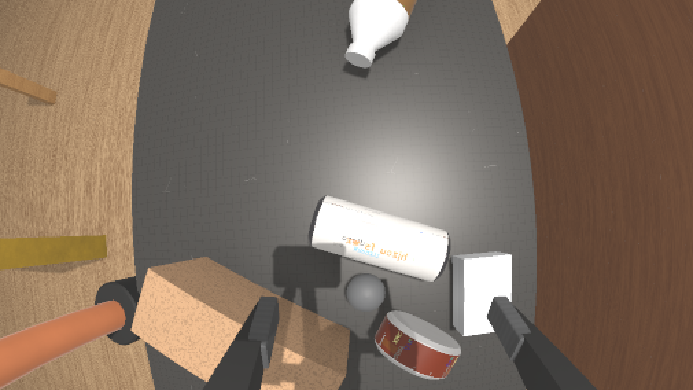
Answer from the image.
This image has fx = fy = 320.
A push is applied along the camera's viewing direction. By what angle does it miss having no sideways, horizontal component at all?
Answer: 6 deg
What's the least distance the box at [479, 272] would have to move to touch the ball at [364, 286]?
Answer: 7.8 cm
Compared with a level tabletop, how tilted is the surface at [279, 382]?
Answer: 0 deg
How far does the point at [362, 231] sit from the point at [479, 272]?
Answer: 12.5 cm
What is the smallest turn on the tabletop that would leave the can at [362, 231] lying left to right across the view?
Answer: 16 deg
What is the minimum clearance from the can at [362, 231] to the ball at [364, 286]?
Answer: 1.1 cm
